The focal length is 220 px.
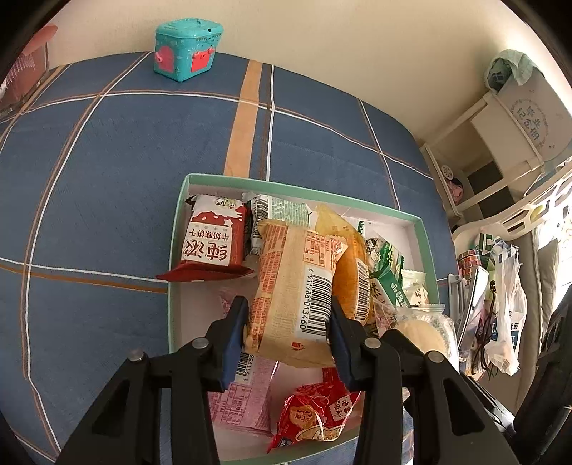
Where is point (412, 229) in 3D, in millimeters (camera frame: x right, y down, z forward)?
(177, -22, 268)

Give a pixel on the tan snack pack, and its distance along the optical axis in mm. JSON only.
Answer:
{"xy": [295, 290], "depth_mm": 102}

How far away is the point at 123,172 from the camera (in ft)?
0.506

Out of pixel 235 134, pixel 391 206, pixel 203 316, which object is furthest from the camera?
pixel 391 206

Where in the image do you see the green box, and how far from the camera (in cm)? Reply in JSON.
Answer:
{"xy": [172, 250], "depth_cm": 13.0}

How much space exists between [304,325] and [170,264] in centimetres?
9.1

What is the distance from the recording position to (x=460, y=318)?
10.37 inches

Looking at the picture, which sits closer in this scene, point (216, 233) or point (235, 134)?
point (216, 233)

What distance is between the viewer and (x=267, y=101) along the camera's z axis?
9.88 inches

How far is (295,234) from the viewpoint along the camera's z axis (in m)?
0.125

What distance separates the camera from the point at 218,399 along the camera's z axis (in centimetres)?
10.6

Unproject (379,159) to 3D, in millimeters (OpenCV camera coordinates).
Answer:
(153, -139, 312)

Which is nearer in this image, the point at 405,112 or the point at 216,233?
the point at 216,233

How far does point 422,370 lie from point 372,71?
1.589 ft

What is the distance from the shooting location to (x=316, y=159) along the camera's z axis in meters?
0.248

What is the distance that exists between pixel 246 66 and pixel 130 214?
1.015 feet

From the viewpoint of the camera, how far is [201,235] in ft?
0.442

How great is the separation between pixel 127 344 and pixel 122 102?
0.874 ft

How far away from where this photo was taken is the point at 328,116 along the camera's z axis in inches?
11.61
